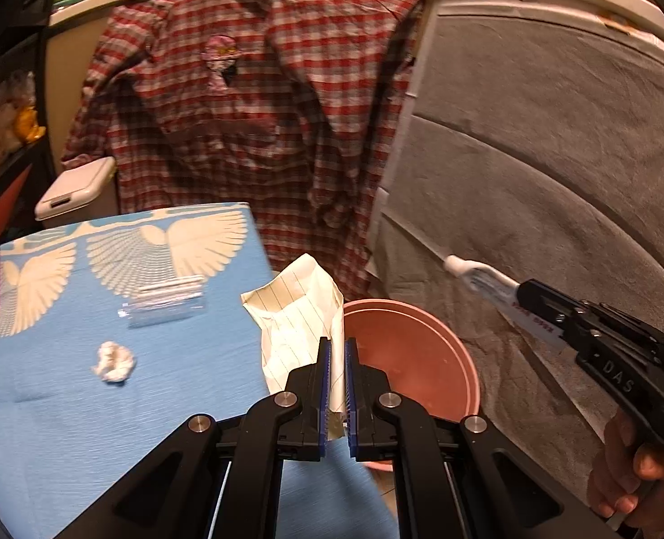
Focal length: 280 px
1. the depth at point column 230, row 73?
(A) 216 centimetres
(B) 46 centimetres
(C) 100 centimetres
(B)
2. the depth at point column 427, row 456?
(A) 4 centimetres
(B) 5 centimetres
(B)
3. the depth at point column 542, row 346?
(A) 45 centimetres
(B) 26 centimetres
(B)
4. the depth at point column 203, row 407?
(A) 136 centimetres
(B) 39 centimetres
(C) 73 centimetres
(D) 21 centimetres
(D)
